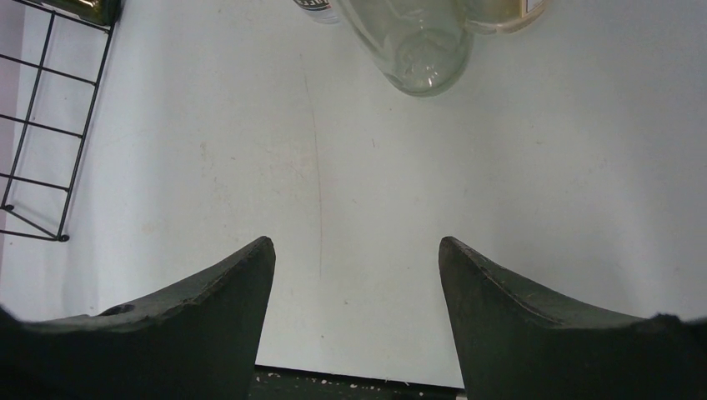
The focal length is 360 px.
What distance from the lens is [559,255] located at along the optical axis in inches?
11.47

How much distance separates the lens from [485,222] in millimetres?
317

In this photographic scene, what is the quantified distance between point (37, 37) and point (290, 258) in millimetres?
719

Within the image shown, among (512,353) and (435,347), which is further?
(435,347)

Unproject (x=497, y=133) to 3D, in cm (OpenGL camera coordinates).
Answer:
(12.6, 6.0, -32.1)

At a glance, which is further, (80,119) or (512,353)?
(80,119)

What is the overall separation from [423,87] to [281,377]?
0.34 m

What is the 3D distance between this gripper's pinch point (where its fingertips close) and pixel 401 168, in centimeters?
21.6

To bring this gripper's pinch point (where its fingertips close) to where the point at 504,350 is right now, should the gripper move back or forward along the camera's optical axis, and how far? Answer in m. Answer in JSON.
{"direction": "back", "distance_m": 0.068}

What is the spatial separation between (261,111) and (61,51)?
491 millimetres

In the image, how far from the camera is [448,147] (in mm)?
337

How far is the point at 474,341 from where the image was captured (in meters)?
0.10

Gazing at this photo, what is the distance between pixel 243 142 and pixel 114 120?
0.27m

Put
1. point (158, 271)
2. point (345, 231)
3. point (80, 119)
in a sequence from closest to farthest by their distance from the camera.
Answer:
point (345, 231) < point (158, 271) < point (80, 119)

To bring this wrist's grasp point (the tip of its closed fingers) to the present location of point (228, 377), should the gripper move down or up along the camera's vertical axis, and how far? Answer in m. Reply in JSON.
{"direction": "down", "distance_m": 0.031}

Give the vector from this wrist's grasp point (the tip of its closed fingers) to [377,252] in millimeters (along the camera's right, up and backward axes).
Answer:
(21, -33, -207)

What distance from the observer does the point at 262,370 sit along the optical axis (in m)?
0.40

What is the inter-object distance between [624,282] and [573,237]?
4.7 centimetres

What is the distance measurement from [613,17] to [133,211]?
60.0 centimetres

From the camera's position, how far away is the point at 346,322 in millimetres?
362

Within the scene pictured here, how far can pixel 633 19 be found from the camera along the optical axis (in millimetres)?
286

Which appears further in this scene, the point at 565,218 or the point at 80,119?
the point at 80,119

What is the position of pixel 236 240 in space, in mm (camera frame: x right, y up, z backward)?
(-145, -48, -430)

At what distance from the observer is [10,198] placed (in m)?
0.66

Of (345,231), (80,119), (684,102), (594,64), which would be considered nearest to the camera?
(684,102)

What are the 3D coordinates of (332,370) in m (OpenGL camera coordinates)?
(-0.025, -0.173, -0.364)

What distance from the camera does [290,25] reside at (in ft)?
1.41
